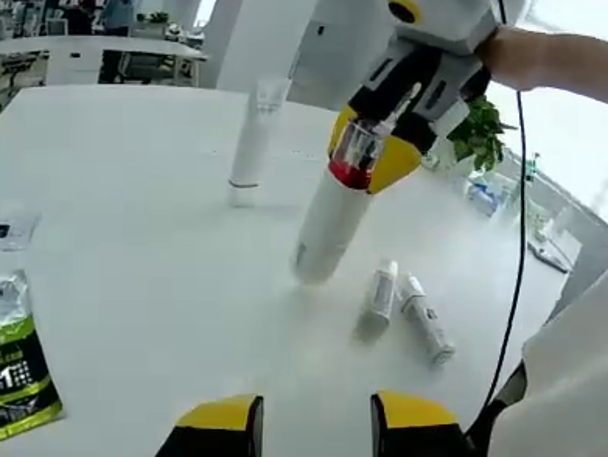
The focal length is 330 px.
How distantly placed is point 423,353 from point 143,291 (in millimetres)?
294

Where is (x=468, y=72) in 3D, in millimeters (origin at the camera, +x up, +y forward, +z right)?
(113, 194, 116)

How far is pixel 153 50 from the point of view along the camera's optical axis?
1986 millimetres

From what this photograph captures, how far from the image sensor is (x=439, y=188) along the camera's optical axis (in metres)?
0.928

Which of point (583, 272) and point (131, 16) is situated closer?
point (583, 272)

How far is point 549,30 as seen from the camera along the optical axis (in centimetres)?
165.6

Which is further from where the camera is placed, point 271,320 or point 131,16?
point 131,16

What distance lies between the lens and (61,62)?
148.6 centimetres

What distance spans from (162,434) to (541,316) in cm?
62.2

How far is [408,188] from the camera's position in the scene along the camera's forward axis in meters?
0.802

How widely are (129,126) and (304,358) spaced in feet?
1.902

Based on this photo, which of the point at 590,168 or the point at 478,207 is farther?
the point at 590,168

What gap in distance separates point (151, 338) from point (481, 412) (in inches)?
12.87

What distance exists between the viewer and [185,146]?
580mm

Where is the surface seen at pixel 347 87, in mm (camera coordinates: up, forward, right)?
(1494, 3241, 452)

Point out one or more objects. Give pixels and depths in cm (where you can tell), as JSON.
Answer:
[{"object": "small flat packet", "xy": [10, 230]}, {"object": "white table", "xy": [142, 272], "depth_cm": 29.5}, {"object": "tall white bottle", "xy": [325, 223], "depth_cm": 28.0}, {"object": "white tube", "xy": [252, 132], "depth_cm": 40.2}]

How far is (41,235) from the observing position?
0.277 m

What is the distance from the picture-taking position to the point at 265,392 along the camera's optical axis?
234 mm
